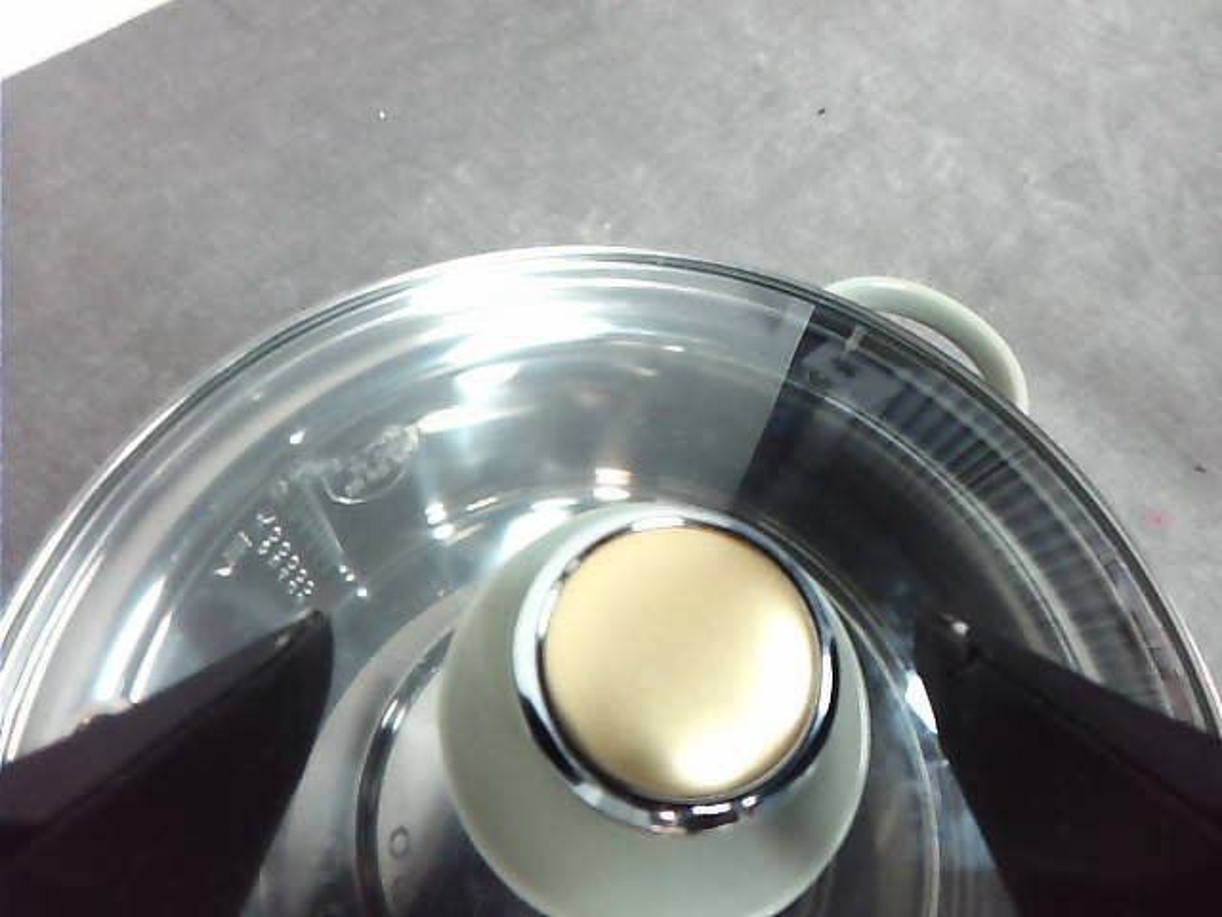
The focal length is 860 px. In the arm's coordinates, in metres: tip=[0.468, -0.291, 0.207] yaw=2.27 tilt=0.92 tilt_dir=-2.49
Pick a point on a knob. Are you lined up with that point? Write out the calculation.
Knob: pixel (678, 669)
Where the gripper would land if lowered straight down: (624, 634)
Offset right in the image ≈ 0.007 m
Offset up in the image ≈ -0.009 m
Image right, in the arm's axes = (cos(yaw), sin(yaw)) = (cos(2.27), sin(2.27)) = (-0.644, 0.765)
Image up, in the arm's axes = (-sin(yaw), cos(yaw)) = (-0.765, -0.644)
Move = offset right × image right + offset up × image up = 0.007 × (-0.644, 0.765) + (-0.009) × (-0.765, -0.644) = (0.002, 0.011) m
Goal = tip + move = (0.468, -0.291) + (0.002, 0.011) = (0.470, -0.280) m
Distance to move = √(0.002² + 0.011²) = 0.011 m
Lined up (within 0.02 m)? 0.011 < 0.02, so yes
